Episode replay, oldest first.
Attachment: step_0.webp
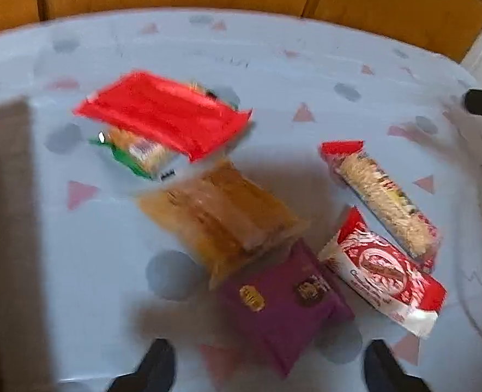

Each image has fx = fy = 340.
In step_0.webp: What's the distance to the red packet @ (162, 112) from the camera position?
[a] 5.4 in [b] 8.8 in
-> b
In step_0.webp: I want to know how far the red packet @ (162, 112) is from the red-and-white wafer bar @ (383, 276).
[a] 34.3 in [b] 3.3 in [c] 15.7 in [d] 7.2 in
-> d
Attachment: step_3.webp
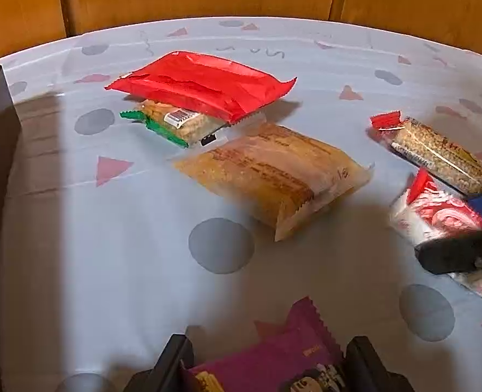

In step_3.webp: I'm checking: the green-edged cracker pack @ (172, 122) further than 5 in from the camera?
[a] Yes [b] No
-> a
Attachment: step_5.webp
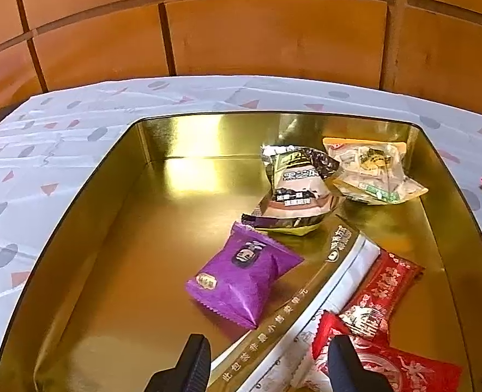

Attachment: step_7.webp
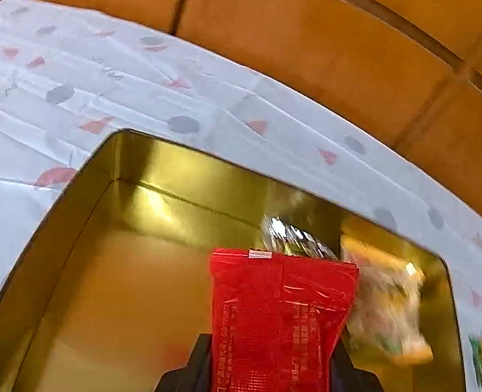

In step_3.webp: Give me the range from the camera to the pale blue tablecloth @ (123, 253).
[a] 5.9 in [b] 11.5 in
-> a
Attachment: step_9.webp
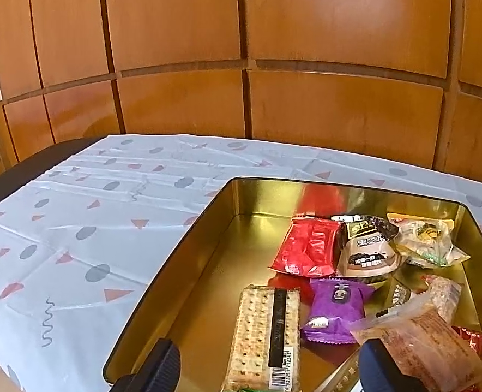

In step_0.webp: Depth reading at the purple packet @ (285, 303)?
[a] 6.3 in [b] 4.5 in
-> a
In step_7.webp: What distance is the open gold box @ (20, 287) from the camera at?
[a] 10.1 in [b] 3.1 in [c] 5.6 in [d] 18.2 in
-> c
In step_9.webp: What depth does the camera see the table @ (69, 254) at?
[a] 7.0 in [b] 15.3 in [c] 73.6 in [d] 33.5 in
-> b
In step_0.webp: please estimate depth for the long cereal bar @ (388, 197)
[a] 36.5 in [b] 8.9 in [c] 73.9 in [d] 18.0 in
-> b
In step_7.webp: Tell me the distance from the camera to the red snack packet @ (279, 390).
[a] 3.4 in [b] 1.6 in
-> a
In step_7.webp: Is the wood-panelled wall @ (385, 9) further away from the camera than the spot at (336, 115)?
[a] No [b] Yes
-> a
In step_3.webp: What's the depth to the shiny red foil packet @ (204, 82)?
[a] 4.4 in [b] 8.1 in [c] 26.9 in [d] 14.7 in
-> b
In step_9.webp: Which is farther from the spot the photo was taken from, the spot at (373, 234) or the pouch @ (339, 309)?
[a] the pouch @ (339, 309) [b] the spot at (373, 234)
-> b
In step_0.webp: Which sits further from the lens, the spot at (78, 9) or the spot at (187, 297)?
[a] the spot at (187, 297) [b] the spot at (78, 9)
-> b
